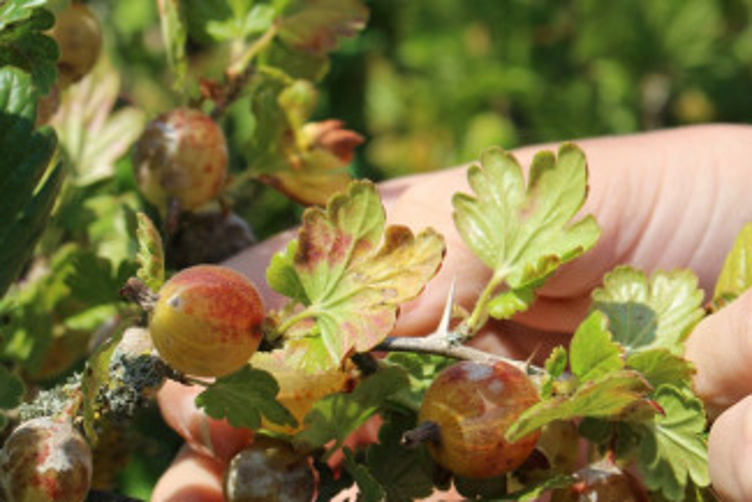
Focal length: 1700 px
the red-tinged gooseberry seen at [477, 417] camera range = 25 centimeters
